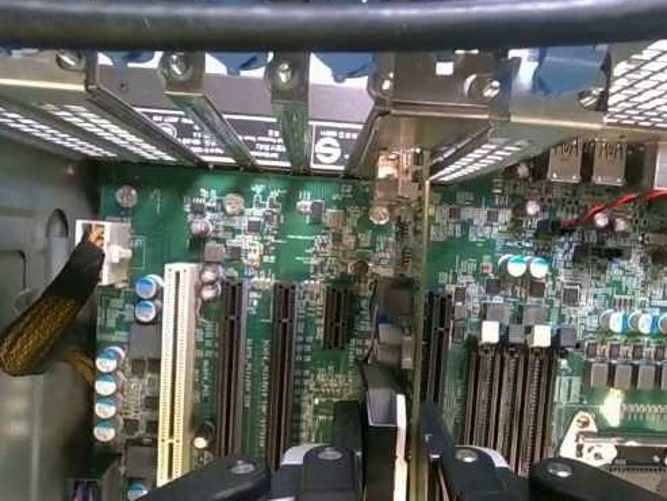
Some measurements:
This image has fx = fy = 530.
Question: Check: the CPU socket at (650, 442) nearer than 30 cm to camera?
A: Yes
B: No
Answer: A: Yes

Question: Check: the gpu at (384, 417) nearer than 20 cm to camera?
A: Yes
B: No
Answer: A: Yes

Question: Check: the point at (624, 498) nearer than 20 cm to camera?
A: No
B: Yes
Answer: B: Yes

Question: Check: the point at (35, 118) nearer than 7 cm to camera?
A: No
B: Yes
Answer: A: No

Question: Check: the point at (3, 429) nearer than 8.6 cm to camera?
A: No
B: Yes
Answer: A: No

Question: Check: the point at (593, 287) nearer than 40 cm to camera?
A: Yes
B: No
Answer: A: Yes

Question: Tell me if the point at (443, 175) is beyond 35 cm from the camera.
A: No
B: Yes
Answer: A: No

